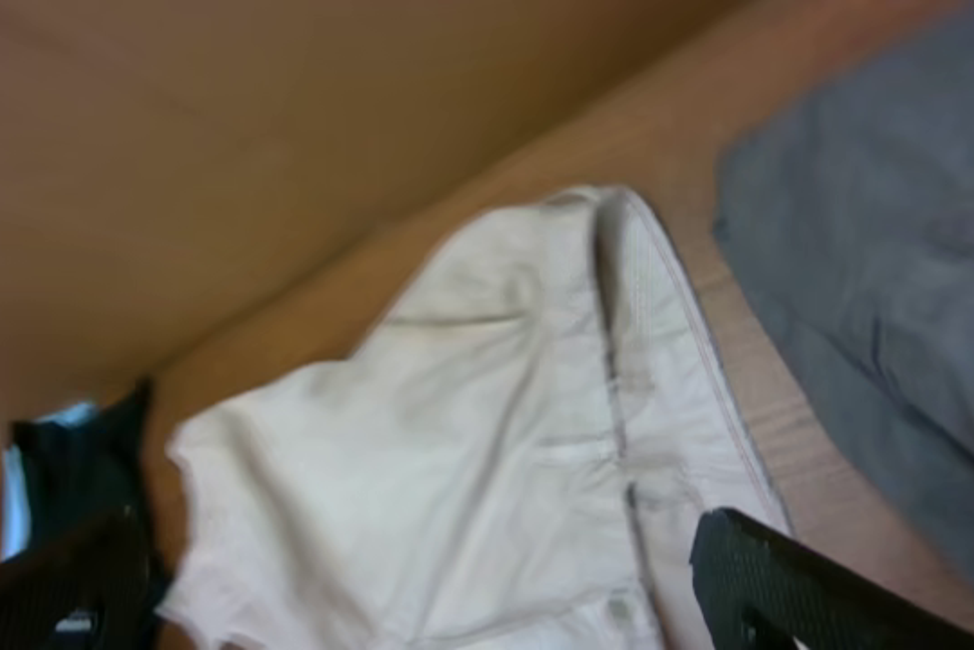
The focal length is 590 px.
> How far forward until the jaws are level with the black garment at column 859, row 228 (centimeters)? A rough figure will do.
19
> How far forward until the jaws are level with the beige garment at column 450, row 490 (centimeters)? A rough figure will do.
29
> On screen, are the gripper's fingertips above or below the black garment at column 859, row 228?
Below.
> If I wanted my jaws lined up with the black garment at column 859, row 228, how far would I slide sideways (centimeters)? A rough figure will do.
20 right
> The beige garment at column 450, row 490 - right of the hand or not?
Yep.
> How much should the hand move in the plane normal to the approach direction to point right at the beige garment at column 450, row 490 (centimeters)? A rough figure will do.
2 right, then 24 down
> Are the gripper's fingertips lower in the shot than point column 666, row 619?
Nope.
